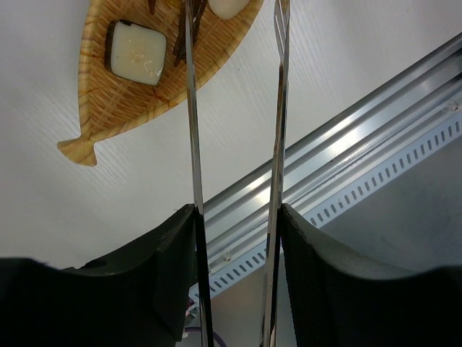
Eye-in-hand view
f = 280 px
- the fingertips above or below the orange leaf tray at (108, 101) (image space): below
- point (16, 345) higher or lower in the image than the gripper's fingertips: lower
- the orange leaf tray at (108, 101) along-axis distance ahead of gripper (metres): 0.120
